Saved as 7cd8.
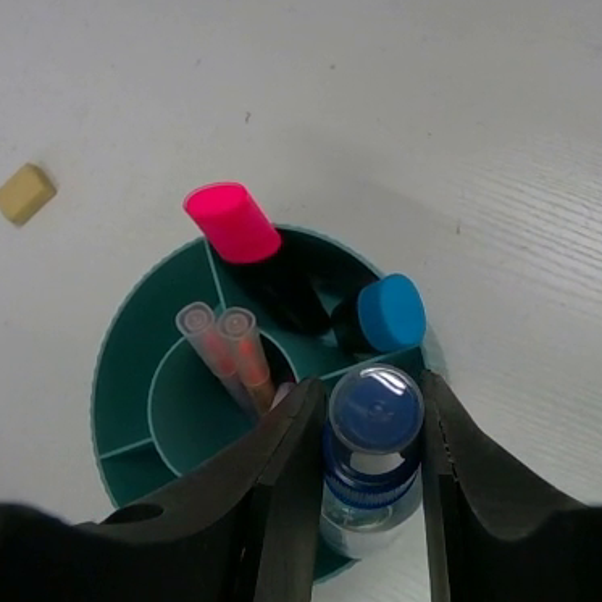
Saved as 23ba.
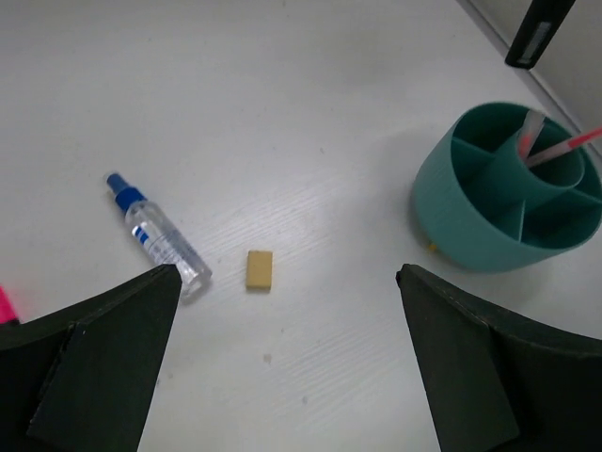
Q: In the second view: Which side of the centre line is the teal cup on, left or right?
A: right
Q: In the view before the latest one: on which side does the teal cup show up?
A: left
